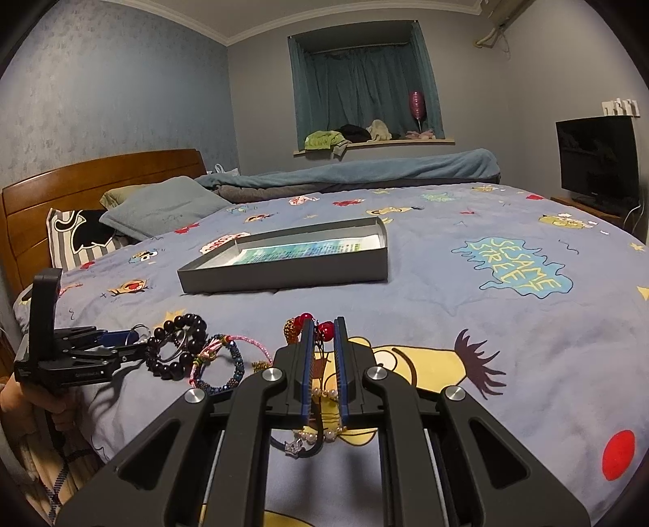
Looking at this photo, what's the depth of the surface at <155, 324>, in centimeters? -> 26.4 cm
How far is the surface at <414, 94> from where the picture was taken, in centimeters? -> 216.8 cm
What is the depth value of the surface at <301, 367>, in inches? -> 3.2 in
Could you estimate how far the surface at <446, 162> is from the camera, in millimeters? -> 1085 mm
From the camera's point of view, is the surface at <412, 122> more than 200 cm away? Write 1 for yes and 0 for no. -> 1
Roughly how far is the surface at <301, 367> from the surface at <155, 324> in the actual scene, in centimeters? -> 27.8 cm
